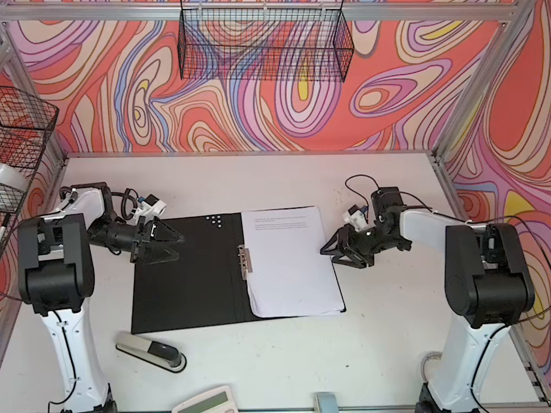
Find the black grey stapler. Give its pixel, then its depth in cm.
(166, 356), 78.8 cm
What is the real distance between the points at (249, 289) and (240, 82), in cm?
55.9
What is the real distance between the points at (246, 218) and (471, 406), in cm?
62.0
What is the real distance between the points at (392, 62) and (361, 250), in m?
0.511
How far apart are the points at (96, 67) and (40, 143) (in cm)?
32.8
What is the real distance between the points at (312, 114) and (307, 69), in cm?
16.2
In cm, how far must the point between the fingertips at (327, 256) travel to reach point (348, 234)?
10.9
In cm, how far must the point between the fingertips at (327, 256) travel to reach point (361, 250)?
11.0
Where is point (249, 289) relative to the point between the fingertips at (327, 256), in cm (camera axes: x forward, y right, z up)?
-5.2, -19.6, -7.0
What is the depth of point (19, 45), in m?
0.997
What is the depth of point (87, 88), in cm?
109.6
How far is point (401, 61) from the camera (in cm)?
106.5
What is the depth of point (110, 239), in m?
0.812
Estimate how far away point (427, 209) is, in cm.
72.6
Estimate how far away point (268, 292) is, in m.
0.935
